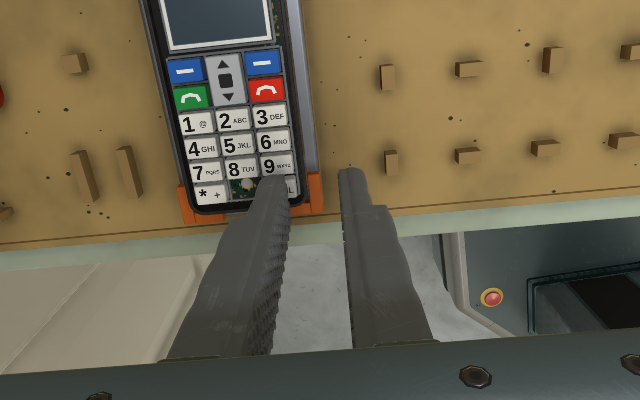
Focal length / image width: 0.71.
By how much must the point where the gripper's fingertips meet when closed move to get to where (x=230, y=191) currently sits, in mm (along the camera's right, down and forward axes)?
(-39, -2, 5)

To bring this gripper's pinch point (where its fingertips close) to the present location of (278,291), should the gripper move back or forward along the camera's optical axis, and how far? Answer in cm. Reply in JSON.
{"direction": "back", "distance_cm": 5.5}

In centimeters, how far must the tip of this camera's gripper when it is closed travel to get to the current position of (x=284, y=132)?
3.2

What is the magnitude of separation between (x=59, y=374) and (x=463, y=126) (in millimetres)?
199

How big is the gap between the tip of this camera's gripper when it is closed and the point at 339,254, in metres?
1.037

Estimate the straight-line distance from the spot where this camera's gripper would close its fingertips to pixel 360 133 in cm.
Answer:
4.4

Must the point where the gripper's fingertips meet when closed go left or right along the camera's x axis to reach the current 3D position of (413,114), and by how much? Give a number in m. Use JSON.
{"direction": "right", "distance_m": 0.048}

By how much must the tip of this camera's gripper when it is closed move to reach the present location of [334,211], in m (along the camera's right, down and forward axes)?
(0.010, 0.008, 0.037)

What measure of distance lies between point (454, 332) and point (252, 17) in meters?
1.296

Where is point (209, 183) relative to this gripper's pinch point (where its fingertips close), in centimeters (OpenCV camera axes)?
(-4.8, -0.6, 0.2)

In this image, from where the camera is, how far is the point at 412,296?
4.25 inches

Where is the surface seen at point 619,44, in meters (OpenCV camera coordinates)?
(0.138, -0.072, 0.212)

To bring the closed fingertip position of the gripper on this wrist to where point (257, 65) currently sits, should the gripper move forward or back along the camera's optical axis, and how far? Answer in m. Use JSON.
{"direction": "back", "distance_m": 0.021}

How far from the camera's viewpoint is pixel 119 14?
0.209 meters

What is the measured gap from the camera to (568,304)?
0.873 m

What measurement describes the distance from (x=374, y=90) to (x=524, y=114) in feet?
0.245

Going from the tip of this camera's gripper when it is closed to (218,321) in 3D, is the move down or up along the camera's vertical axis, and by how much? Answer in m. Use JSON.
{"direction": "down", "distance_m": 0.030}

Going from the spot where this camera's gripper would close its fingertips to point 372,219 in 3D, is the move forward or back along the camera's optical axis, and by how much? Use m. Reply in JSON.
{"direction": "back", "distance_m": 0.059}

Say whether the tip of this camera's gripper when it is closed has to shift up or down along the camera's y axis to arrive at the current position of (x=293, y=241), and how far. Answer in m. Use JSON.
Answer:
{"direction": "down", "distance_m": 0.025}

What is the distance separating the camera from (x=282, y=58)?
0.626ft
